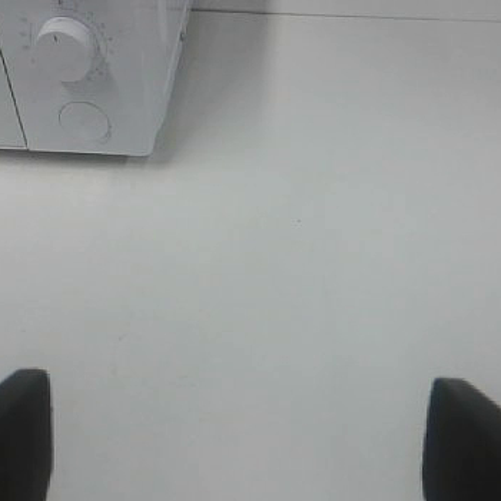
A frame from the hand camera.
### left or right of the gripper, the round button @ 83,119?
Pretty sure it's left.

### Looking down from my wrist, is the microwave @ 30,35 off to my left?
yes

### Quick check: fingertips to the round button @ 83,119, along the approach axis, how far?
Roughly 402 millimetres ahead of the tips.

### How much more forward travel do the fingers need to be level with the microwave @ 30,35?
376 millimetres in the pointing direction.

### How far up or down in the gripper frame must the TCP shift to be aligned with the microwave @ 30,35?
About 29 millimetres up.

